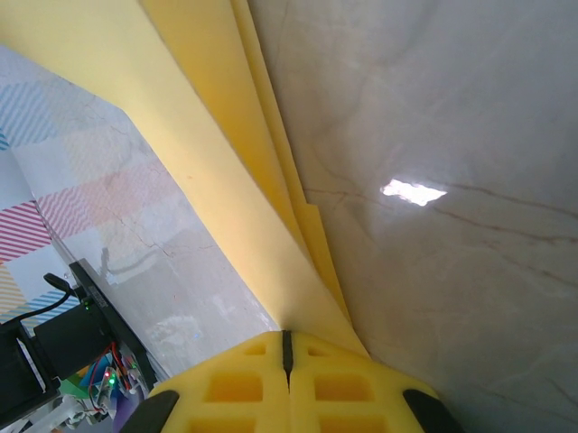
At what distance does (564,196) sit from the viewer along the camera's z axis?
3.7cm

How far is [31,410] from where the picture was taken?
1.052 ft

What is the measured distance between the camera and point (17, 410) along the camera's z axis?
307 millimetres

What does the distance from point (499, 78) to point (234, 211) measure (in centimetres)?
6.2

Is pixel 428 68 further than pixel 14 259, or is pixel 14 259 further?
pixel 14 259

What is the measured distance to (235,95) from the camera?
0.07 m

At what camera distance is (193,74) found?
71 millimetres

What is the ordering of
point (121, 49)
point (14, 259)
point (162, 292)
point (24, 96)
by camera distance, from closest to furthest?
point (121, 49), point (162, 292), point (24, 96), point (14, 259)

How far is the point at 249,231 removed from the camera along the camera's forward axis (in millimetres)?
85

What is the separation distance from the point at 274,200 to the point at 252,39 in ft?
0.10

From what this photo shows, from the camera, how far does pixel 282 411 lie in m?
0.06

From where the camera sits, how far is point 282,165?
0.07m

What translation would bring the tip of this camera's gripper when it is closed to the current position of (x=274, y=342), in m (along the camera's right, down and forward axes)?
(-0.004, -0.006, -0.011)

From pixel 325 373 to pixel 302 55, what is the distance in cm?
5.8

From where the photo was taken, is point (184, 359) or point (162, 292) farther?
point (184, 359)

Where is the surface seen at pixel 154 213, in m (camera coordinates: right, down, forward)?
(-0.051, -0.002, 0.139)

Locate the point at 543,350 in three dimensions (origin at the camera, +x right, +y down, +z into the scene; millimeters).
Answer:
(34, 17, 46)

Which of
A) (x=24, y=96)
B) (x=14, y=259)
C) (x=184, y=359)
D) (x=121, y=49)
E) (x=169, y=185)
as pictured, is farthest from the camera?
(x=14, y=259)

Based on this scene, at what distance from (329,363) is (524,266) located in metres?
0.04

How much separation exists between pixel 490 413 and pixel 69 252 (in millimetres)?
512

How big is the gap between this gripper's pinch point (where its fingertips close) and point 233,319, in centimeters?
3.6

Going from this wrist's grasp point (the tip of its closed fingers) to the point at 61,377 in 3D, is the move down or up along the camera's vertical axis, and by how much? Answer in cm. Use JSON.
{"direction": "down", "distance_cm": 12.2}

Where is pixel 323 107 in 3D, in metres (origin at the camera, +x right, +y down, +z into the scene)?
(0.006, -0.017, 0.056)

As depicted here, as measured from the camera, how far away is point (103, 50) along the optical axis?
10.2 centimetres

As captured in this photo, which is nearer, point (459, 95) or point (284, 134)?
point (459, 95)

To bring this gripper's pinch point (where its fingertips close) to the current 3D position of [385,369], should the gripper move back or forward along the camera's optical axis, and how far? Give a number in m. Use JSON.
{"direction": "back", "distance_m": 0.024}

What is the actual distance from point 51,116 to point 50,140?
0.04 meters
